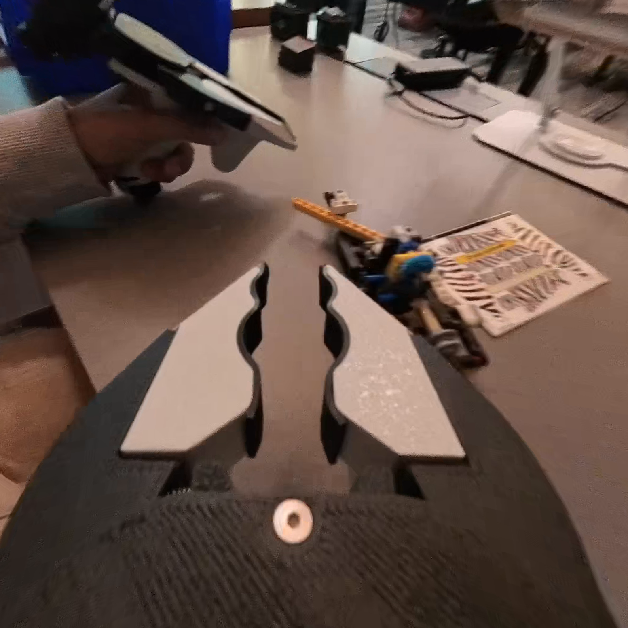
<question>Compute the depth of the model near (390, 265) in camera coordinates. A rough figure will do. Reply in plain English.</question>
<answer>The image puts the model near (390, 265) at a depth of 8 inches.</answer>
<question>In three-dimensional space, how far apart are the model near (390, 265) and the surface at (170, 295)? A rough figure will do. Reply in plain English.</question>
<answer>Straight-line distance, the model near (390, 265) to the surface at (170, 295): 6 inches.</answer>
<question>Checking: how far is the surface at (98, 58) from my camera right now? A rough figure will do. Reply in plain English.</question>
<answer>The surface at (98, 58) sits 15 inches from the camera.</answer>
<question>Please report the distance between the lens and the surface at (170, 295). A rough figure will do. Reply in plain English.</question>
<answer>Measured from the camera, the surface at (170, 295) is 9 inches away.</answer>
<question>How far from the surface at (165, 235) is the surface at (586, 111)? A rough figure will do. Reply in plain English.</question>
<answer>Between the surface at (586, 111) and the surface at (165, 235), the distance is 144 inches.</answer>
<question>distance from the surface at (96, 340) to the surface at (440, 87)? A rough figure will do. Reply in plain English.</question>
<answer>The distance from the surface at (96, 340) to the surface at (440, 87) is 26 inches.</answer>
